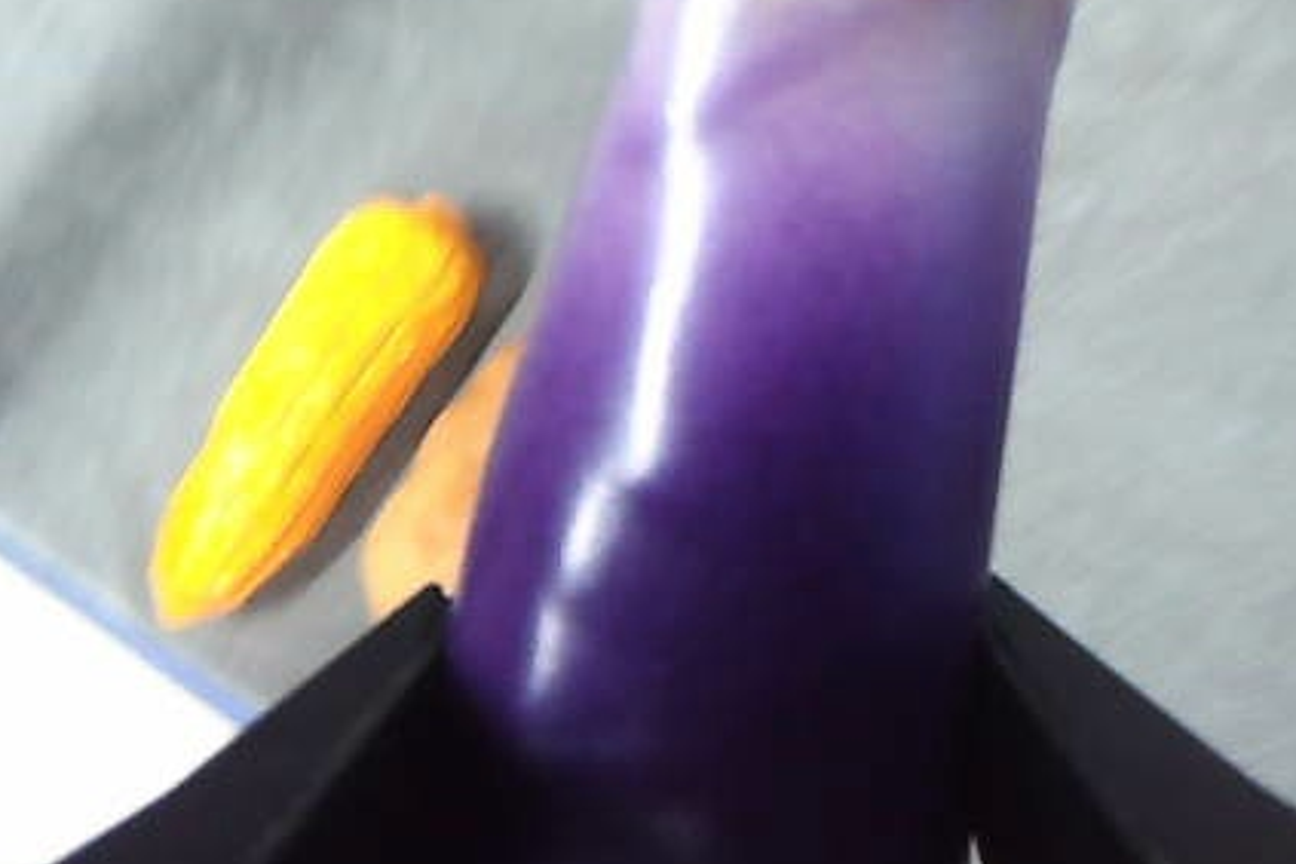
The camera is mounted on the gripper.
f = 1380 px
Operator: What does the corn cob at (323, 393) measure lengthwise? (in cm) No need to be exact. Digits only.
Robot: 14
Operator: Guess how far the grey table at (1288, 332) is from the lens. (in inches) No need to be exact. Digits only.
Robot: 13
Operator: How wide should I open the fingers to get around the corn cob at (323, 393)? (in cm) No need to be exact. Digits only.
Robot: 4
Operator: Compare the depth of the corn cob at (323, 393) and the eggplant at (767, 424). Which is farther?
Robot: corn cob
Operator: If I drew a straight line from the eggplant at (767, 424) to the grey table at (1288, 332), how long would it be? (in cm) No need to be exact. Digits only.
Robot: 27
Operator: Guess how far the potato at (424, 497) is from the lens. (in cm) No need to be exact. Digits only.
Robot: 34
